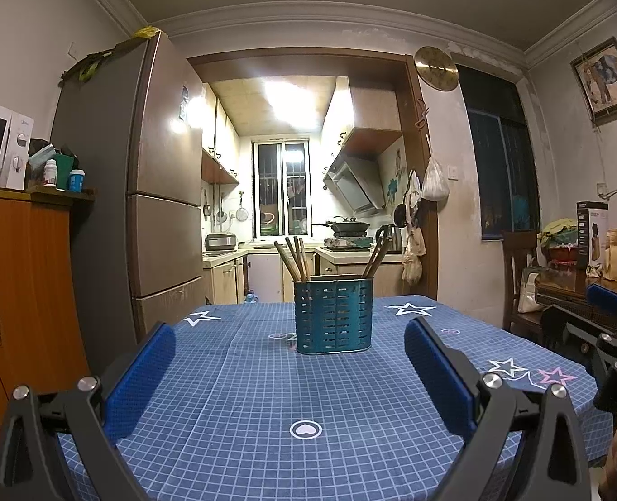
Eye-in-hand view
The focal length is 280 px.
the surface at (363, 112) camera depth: 1.74 metres
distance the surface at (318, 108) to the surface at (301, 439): 3.11 metres
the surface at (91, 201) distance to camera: 0.77 metres
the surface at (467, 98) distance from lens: 1.58 metres
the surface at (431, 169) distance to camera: 1.46 metres
